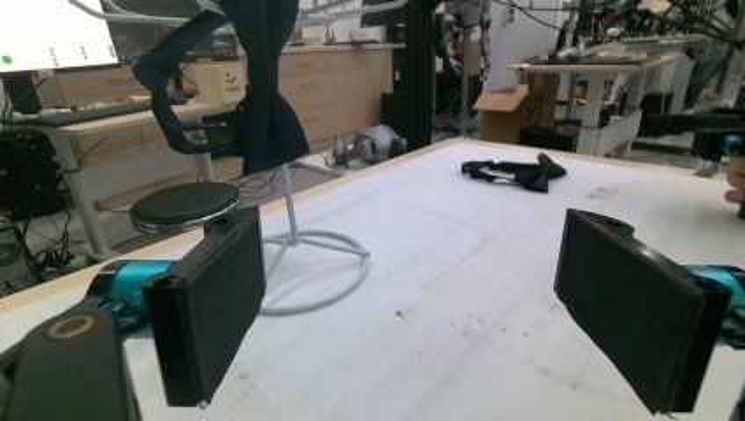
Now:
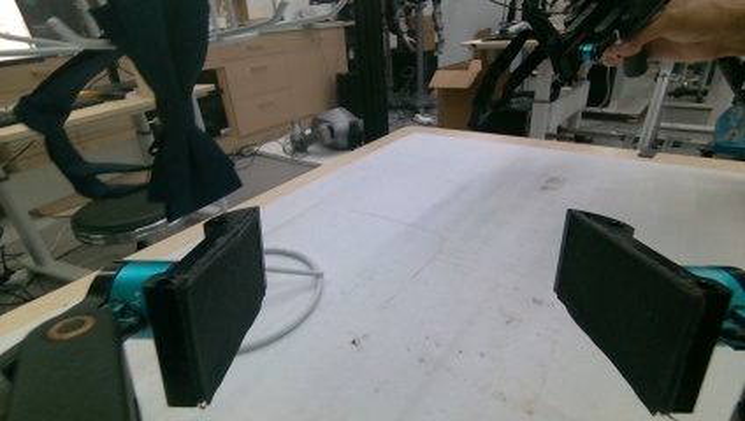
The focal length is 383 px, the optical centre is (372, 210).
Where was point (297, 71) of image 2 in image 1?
[344, 88]
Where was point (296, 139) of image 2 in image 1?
[338, 153]
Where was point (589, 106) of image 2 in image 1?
[640, 136]
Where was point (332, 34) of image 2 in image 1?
[380, 55]
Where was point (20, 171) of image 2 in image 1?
[90, 165]
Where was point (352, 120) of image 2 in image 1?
[394, 137]
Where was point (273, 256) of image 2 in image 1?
[321, 238]
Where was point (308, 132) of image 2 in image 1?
[350, 147]
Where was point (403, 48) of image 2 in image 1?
[448, 71]
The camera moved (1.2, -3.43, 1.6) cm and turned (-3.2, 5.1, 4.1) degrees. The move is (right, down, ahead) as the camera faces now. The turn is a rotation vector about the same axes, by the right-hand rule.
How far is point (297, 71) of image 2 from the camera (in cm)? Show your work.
Match in image 1: (344, 88)
Lens distortion: small
Corrected for the turn = (344, 88) rotated by (3.2, -5.1, -4.1) degrees = (299, 66)
Disparity in y = 66 - 71 = -5 px, too small to triangulate
Estimated depth: about 312.5 cm
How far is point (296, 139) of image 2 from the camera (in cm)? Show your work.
Match in image 1: (338, 153)
Lens distortion: small
Corrected for the turn = (338, 153) rotated by (3.2, -5.1, -4.1) degrees = (298, 134)
Disparity in y = 134 - 139 = -5 px, too small to triangulate
Estimated depth: about 261.8 cm
